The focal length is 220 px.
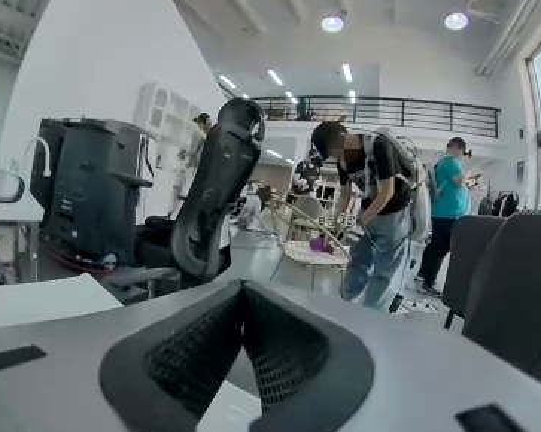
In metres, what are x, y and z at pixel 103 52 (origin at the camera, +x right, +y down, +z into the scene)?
(-1.789, -1.697, 1.625)

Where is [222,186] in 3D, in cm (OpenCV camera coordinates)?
(-20.9, -12.5, 96.7)

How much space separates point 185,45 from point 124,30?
1143mm

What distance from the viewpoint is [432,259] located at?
81.32 inches

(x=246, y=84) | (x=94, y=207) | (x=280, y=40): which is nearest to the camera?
(x=94, y=207)

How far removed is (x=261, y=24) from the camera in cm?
521.0

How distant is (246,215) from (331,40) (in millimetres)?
5278

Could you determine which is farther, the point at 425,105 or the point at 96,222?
the point at 425,105

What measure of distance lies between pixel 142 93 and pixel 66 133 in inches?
59.57

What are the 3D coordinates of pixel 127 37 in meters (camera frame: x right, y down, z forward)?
(-1.682, -2.058, 1.819)

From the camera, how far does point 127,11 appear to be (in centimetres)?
166.8

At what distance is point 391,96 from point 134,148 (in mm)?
5857

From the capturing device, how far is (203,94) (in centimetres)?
333.2

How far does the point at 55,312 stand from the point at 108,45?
276.1 cm

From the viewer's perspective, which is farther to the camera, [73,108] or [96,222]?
[73,108]

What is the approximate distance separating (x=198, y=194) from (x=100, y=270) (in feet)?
3.414

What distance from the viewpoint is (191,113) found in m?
3.073

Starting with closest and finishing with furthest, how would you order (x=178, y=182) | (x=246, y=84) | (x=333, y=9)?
1. (x=178, y=182)
2. (x=333, y=9)
3. (x=246, y=84)

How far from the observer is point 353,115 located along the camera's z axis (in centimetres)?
541.7

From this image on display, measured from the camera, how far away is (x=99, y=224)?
48.57 inches

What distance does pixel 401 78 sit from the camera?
4596mm

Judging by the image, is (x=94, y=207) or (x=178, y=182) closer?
(x=94, y=207)

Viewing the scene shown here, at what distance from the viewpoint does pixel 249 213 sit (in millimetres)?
4260
